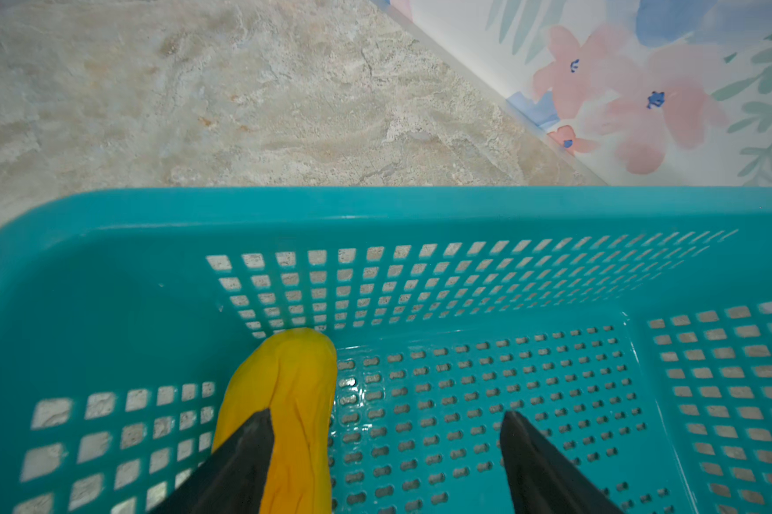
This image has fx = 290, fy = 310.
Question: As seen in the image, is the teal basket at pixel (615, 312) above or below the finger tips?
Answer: above

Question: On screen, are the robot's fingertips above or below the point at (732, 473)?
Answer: above

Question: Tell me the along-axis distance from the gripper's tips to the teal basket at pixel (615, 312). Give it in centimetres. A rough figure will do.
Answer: 12 cm

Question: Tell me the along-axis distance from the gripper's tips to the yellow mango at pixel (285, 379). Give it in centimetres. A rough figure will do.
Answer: 3 cm

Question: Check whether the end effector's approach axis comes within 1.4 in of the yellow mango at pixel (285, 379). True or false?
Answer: false

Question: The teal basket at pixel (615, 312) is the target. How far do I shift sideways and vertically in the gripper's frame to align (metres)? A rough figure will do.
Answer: right by 0.17 m, down by 0.05 m

